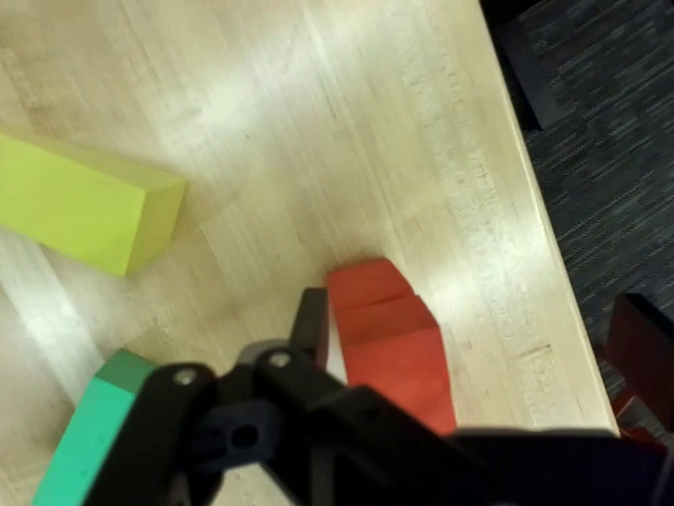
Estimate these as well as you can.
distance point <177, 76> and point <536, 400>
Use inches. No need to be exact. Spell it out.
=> eleven inches
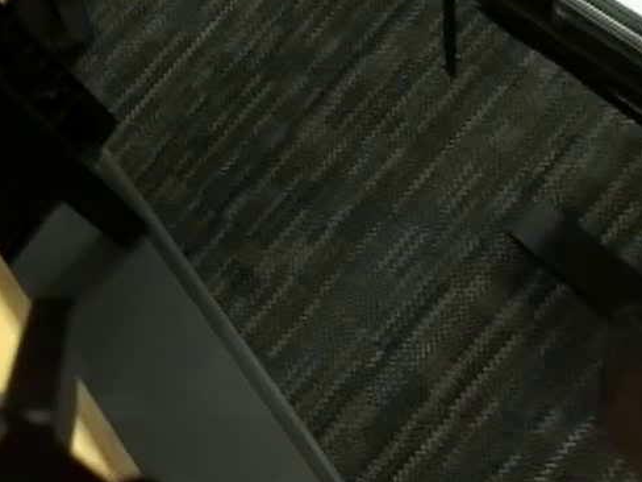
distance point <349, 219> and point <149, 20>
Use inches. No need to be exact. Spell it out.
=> sixteen inches
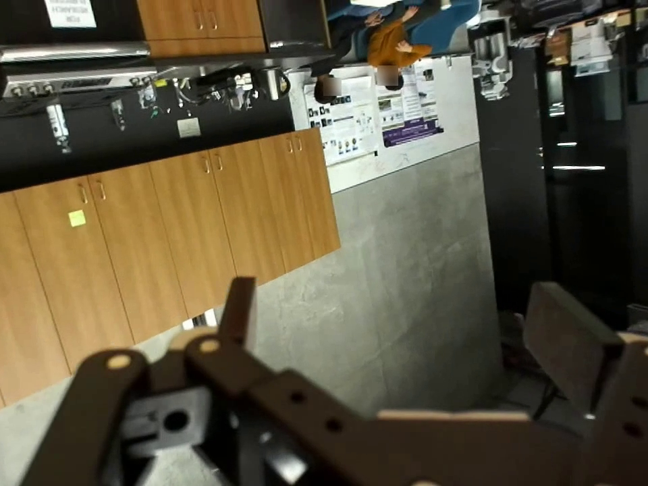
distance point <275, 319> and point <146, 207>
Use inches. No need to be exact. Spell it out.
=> fifty-seven inches
